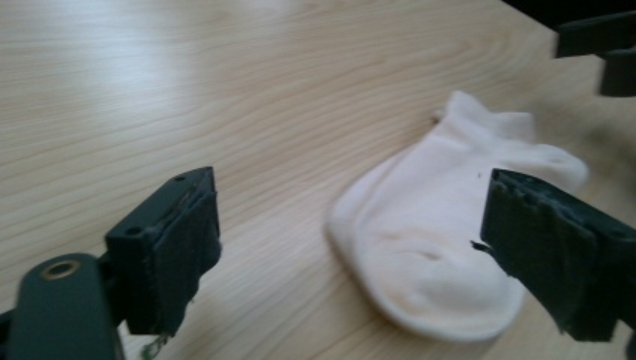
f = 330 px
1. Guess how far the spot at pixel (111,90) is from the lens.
The spot at pixel (111,90) sits about 168 mm away.
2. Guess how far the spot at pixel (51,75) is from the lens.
The spot at pixel (51,75) sits about 165 mm away.
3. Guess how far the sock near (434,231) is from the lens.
The sock near (434,231) sits about 156 mm away.
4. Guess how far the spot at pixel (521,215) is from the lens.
The spot at pixel (521,215) sits about 82 mm away.
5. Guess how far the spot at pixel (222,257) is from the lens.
The spot at pixel (222,257) sits about 126 mm away.
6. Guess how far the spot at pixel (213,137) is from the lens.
The spot at pixel (213,137) sits about 165 mm away.
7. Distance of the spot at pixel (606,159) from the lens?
The depth is 251 mm.
